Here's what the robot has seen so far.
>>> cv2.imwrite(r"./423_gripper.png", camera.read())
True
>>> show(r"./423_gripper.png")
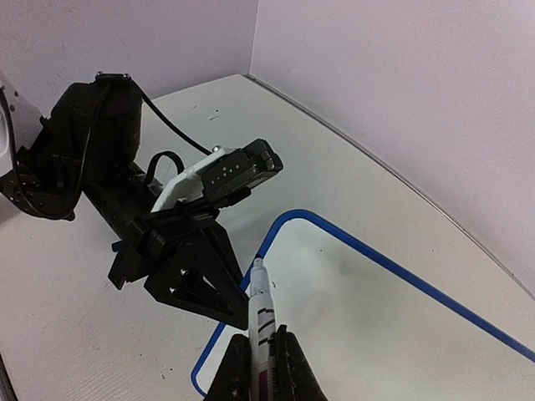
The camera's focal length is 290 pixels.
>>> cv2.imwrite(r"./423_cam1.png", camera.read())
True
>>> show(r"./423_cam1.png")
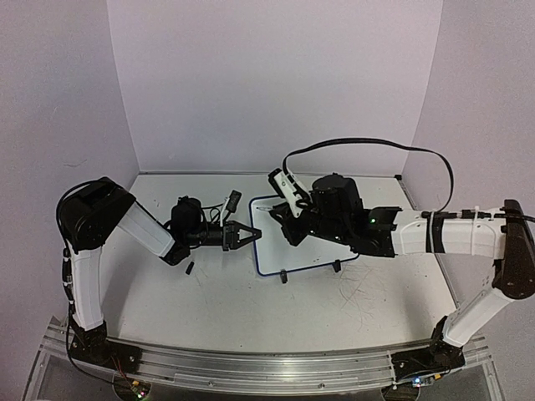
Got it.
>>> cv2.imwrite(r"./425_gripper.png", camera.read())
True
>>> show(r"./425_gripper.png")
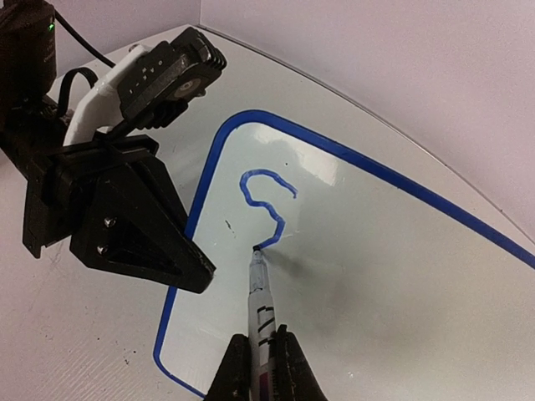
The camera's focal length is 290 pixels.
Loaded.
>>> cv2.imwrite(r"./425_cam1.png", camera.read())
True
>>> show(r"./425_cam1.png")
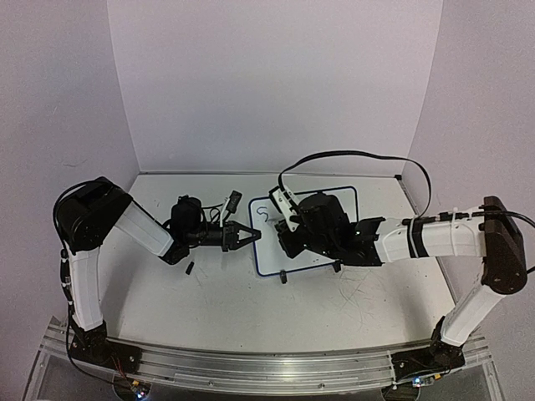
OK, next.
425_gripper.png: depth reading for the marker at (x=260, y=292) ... 109 mm
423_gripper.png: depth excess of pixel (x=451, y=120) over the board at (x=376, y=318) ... 269 mm
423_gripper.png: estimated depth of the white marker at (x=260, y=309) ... 99 mm
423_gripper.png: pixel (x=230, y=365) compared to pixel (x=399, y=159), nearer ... pixel (x=230, y=365)
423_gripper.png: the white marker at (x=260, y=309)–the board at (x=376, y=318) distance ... 100 mm
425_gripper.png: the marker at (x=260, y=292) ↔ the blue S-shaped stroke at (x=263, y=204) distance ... 40 mm
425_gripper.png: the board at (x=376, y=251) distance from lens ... 120 mm
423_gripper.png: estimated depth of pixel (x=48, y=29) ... 352 mm
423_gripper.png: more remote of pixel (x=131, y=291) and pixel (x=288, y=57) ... pixel (x=288, y=57)
